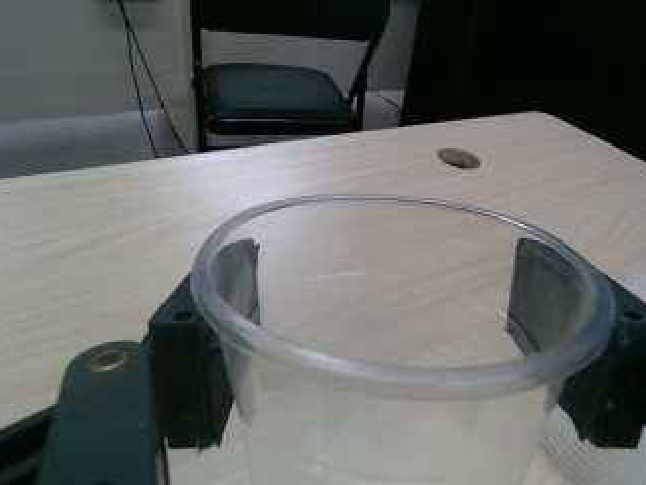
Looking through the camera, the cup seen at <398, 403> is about 6 cm away.
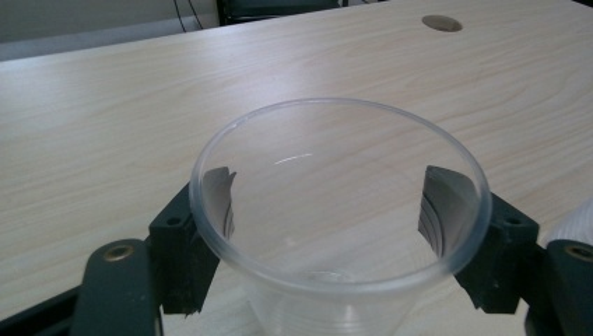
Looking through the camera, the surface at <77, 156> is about 20 cm away.
